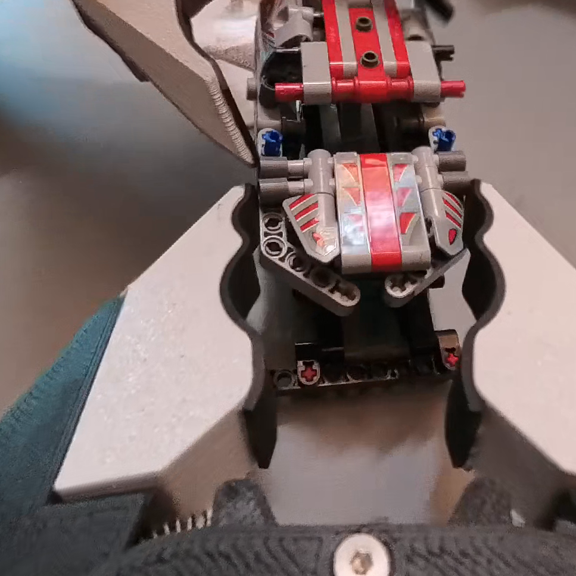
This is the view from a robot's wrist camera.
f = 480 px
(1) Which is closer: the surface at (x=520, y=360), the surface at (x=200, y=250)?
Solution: surface at (x=520, y=360)
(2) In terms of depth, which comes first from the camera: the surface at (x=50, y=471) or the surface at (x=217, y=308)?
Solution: surface at (x=50, y=471)
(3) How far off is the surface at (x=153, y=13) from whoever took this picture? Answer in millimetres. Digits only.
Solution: 127
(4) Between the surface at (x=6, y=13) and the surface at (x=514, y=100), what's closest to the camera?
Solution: surface at (x=514, y=100)
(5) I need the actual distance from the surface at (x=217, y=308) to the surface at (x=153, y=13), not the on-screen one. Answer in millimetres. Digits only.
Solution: 89
